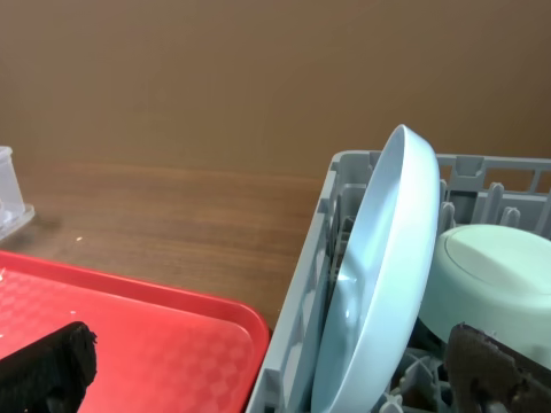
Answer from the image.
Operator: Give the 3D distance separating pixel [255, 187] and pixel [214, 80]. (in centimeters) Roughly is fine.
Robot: about 19 centimeters
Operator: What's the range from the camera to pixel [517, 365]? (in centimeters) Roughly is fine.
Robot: about 7 centimeters
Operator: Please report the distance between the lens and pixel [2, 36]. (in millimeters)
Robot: about 667 millimeters
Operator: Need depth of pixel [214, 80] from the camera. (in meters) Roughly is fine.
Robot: about 0.60 meters
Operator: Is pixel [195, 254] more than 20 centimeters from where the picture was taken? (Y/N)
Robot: Y
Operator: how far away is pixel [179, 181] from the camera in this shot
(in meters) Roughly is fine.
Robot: about 0.64 meters
